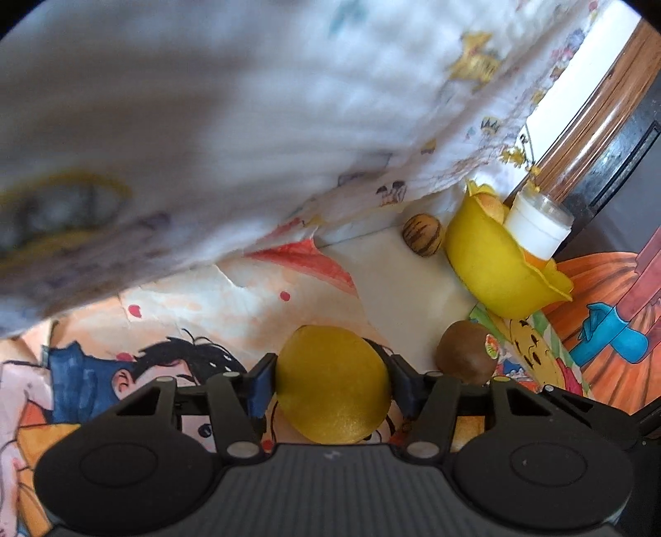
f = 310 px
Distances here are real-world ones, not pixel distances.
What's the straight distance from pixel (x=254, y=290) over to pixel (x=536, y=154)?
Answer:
Approximately 49.6 centimetres
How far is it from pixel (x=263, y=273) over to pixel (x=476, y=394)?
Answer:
Approximately 14.4 centimetres
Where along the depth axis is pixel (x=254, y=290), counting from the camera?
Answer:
Approximately 18.3 centimetres
